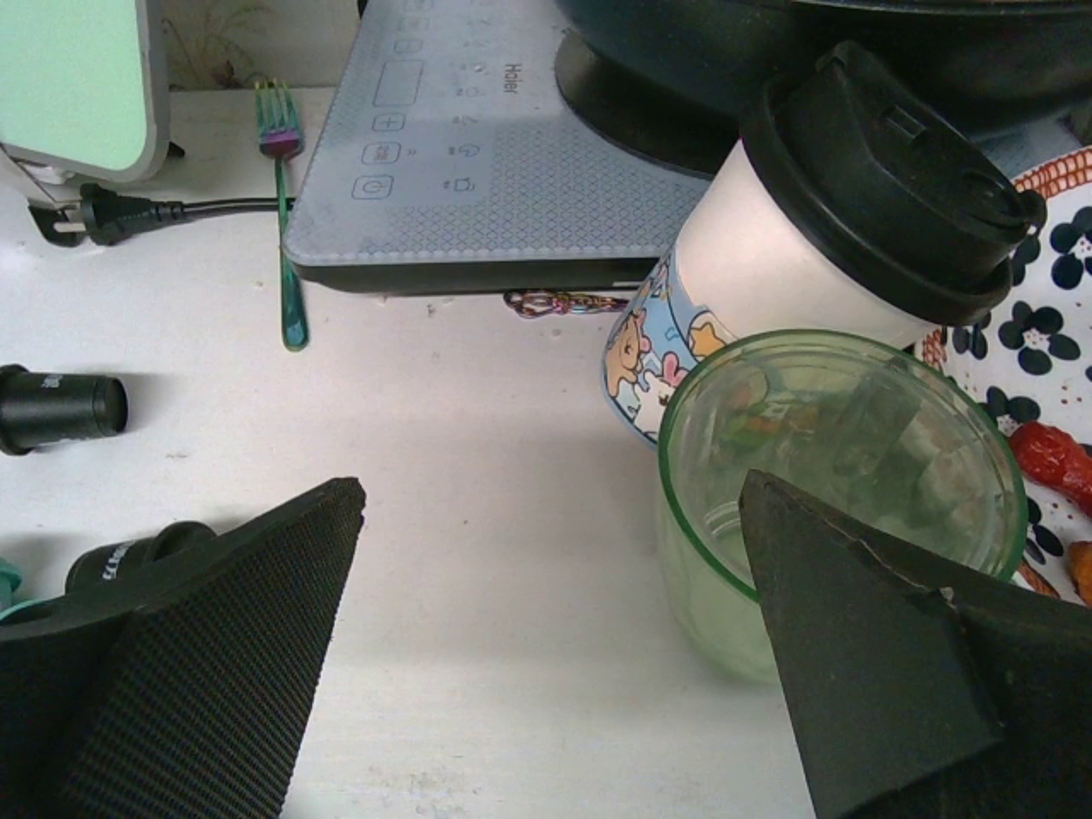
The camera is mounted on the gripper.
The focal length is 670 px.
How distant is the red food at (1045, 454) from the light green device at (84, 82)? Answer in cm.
40.3 cm

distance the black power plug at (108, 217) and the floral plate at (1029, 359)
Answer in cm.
41.9 cm

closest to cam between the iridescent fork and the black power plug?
the black power plug

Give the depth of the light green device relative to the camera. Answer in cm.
29.3 cm

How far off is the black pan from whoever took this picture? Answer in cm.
20.3 cm

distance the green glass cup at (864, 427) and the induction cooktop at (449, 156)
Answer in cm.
22.0 cm

